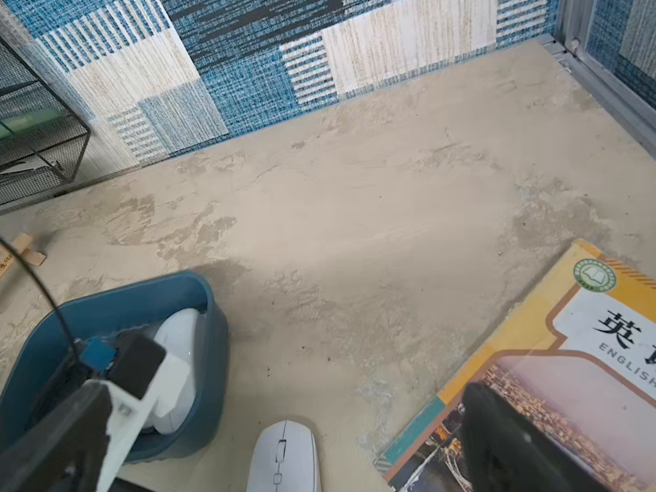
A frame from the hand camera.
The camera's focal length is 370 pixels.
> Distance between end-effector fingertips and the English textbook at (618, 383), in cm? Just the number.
30.4
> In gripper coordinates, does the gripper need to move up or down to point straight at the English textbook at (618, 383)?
down
